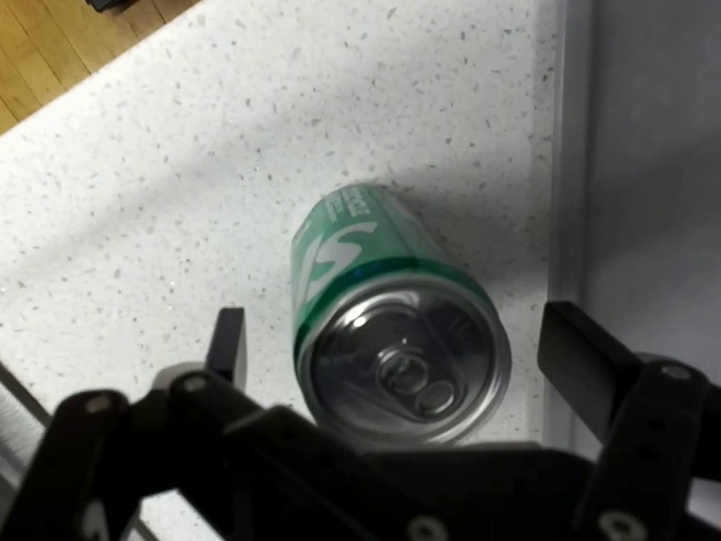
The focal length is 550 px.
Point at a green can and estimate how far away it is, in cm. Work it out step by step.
Location: (393, 312)
Opposite edges: (292, 319), (495, 311)
Apparent size = √((495 - 292)² + (319 - 311)²) = 203 px
Physical size ≈ 5.2 cm
Distance = focal length · physical size / apparent size = 550 · 5.2 / 203 = 14.1 cm
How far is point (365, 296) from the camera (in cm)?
13.7
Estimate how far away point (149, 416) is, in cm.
11.4
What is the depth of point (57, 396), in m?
0.268
